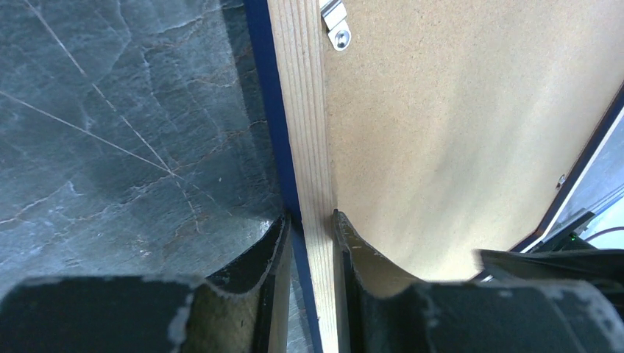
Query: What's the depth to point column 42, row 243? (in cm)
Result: 9.9 centimeters.
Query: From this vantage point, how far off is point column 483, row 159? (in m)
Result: 0.211 meters.
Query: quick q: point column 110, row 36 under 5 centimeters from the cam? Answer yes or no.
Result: No.
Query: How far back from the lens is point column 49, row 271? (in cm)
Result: 10.6 centimeters.
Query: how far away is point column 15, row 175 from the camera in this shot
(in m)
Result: 0.086 meters.
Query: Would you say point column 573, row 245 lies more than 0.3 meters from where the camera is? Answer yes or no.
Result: Yes.
